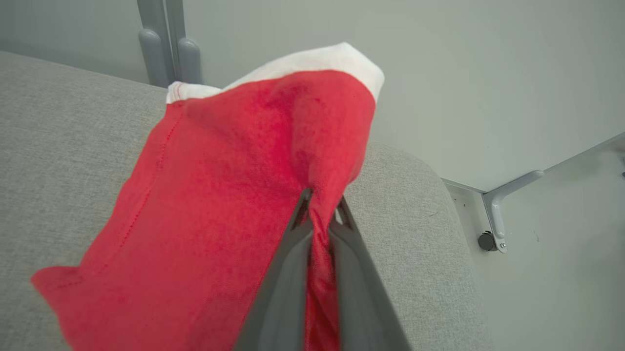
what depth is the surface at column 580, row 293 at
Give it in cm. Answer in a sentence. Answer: It's roughly 73.2 centimetres from the lens.
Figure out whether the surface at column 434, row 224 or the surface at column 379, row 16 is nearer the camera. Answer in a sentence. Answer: The surface at column 434, row 224 is closest.
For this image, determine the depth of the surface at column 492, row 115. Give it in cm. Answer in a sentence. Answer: I'd estimate 59.4 centimetres.
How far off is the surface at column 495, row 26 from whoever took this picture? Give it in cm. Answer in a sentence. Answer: I'd estimate 41.6 centimetres.
